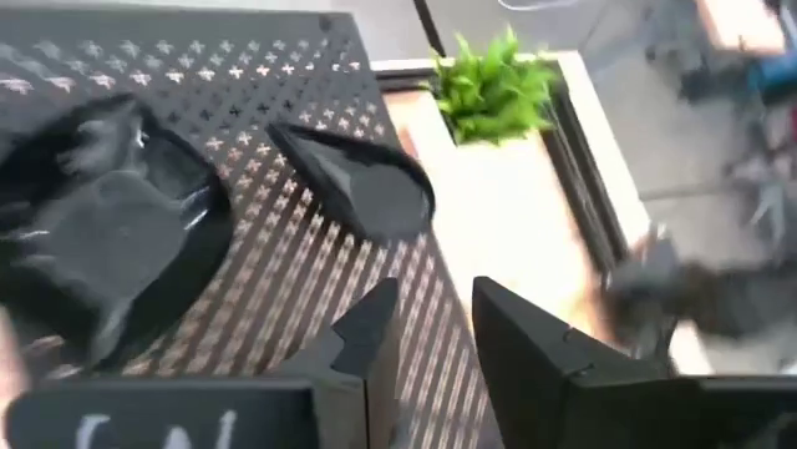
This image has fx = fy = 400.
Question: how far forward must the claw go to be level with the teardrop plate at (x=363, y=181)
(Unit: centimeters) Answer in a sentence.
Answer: Measured along the approach axis, the fingertips are short of the teardrop plate at (x=363, y=181) by 11.4 cm.

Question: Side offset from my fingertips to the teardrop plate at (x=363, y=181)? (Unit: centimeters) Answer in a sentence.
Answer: Laterally, the teardrop plate at (x=363, y=181) lies away from the gripper tips by 3.1 cm to the left.

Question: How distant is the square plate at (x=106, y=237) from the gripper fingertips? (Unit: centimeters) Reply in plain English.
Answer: Straight-line range from the fingertips to the square plate at (x=106, y=237): 13.9 cm.

